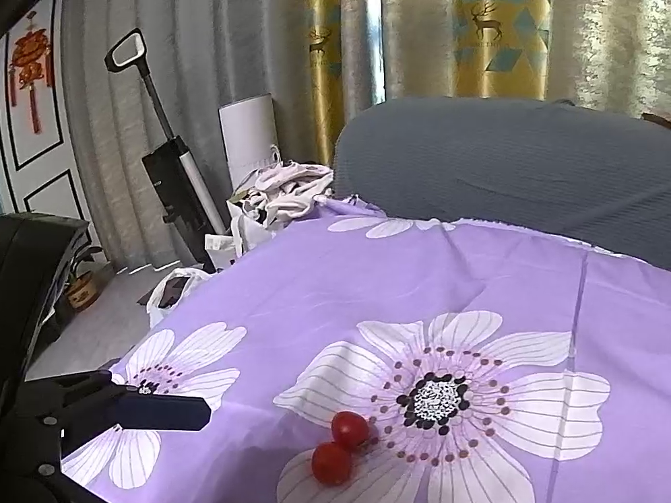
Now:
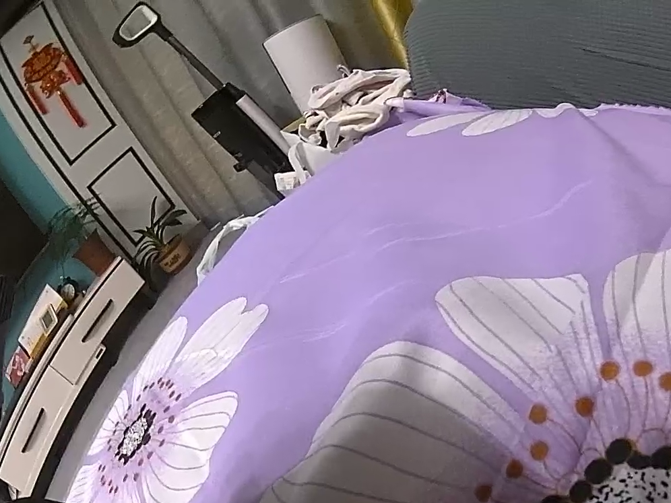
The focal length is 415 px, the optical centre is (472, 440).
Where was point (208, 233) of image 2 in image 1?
[116, 275]
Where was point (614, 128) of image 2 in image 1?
[459, 241]
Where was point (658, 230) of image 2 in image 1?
[462, 304]
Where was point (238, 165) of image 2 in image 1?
[167, 217]
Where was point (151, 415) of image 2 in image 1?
[153, 385]
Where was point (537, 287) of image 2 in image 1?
[400, 327]
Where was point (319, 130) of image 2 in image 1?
[259, 208]
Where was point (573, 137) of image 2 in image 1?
[433, 245]
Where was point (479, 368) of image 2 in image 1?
[374, 352]
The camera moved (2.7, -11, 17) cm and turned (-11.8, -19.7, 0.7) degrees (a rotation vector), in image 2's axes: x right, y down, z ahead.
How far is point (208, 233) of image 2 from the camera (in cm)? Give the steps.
Same point in image 1: (116, 275)
Lens distortion: too large to triangulate
Depth by eye ≈ 168.3 cm
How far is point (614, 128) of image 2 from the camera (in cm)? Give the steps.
Same point in image 1: (459, 241)
Lens distortion: too large to triangulate
Depth by eye ≈ 24.8 cm
